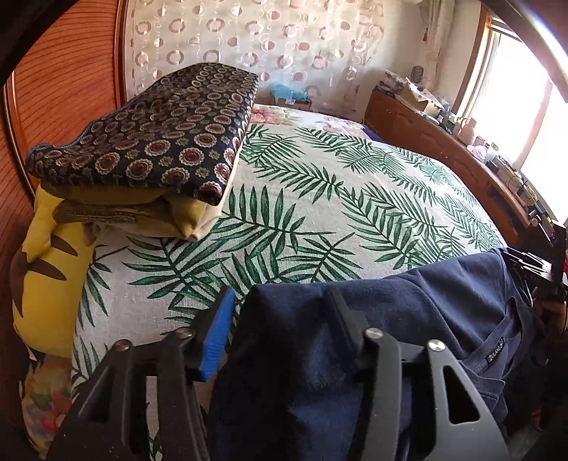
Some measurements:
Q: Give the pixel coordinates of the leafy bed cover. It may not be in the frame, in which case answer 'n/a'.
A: [302, 199]
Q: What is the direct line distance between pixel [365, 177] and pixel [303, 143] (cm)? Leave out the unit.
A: 10.4
